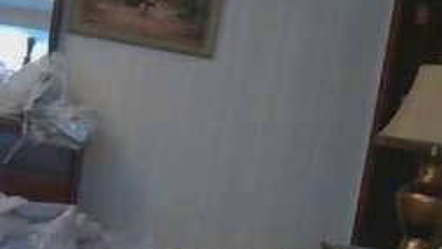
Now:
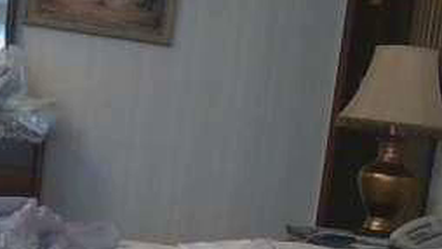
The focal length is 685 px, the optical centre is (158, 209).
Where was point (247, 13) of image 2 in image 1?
[290, 27]
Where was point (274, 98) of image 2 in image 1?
[313, 114]
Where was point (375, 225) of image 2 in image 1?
[411, 246]
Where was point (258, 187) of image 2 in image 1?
[293, 202]
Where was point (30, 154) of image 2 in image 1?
[68, 160]
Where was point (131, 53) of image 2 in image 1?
[172, 64]
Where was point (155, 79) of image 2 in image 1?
[195, 90]
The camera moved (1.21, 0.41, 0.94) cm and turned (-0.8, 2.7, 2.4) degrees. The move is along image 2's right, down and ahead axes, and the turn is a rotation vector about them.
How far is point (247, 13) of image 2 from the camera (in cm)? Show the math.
Match in image 1: (290, 27)
Lens distortion: small
With the camera's turn undone = (290, 27) rotated by (0.8, -2.7, -2.4) degrees = (249, 13)
Disparity in x = 249 − 247 = 2 px, too small to triangulate
Depth by eye ≈ 377.3 cm
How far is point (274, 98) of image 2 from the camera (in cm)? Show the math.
Match in image 1: (313, 114)
Lens distortion: small
With the camera's turn undone = (313, 114) rotated by (0.8, -2.7, -2.4) degrees = (275, 99)
Disparity in x = 275 − 274 = 1 px, too small to triangulate
Depth by eye ≈ 384.9 cm
